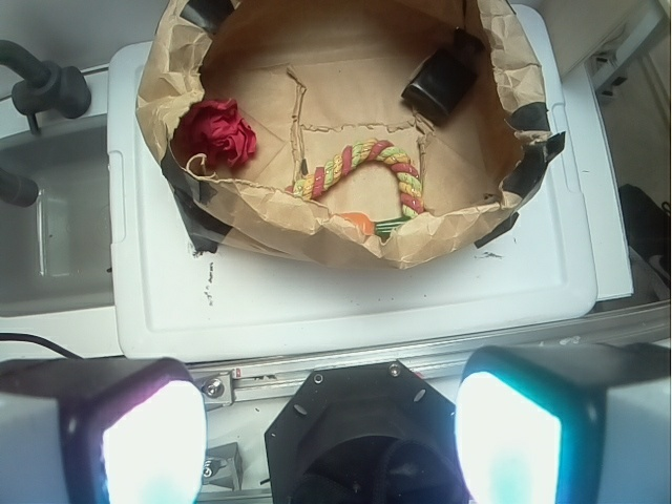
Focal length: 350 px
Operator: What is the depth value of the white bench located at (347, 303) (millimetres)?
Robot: About 286 millimetres
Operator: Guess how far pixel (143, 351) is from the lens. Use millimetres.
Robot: About 289 millimetres
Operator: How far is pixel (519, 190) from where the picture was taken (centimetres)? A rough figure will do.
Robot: About 19 centimetres
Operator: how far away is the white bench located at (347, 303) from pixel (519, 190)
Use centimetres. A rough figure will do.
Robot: About 15 centimetres
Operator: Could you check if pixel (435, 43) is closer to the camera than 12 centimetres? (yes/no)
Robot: No
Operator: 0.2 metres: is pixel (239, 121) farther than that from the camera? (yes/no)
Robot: Yes
